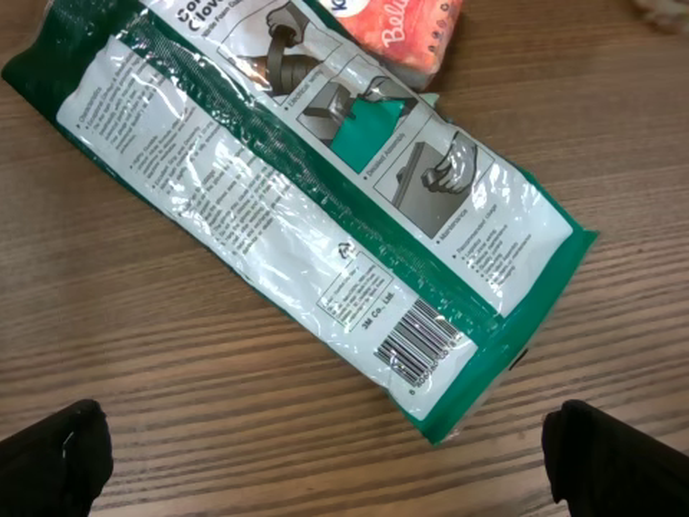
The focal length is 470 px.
Question: Work out how far the surface at (428, 473) is from the surface at (520, 69).
Answer: About 246 millimetres

Question: More than 530 millimetres between the camera and the surface at (349, 342)?
Answer: No

Question: Distance of the surface at (659, 287) from the lens?
Answer: About 293 millimetres

Question: From where the camera stands, is the surface at (520, 69) or the surface at (83, 382) closer?
Answer: The surface at (83, 382)

Question: Compute the norm of the vector from the surface at (349, 342) to the surface at (83, 382).
Answer: About 140 millimetres

Question: how far away is the surface at (356, 441) from the camera in this shot
Answer: About 258 millimetres

Question: Depth reading at the surface at (428, 473)?
Answer: About 263 millimetres

Question: what's the real distance the surface at (42, 81) to the surface at (356, 441)
Answer: About 246 millimetres

